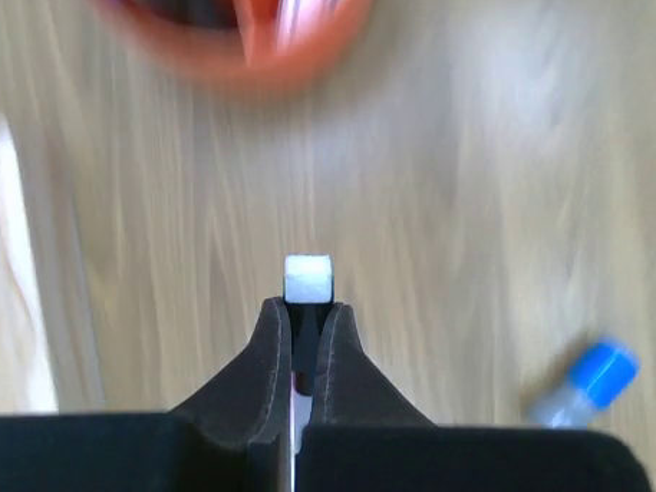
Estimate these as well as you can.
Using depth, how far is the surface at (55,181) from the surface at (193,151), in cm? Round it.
approximately 9 centimetres
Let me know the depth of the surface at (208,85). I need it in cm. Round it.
approximately 34 centimetres
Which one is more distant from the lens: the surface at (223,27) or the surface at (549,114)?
the surface at (549,114)
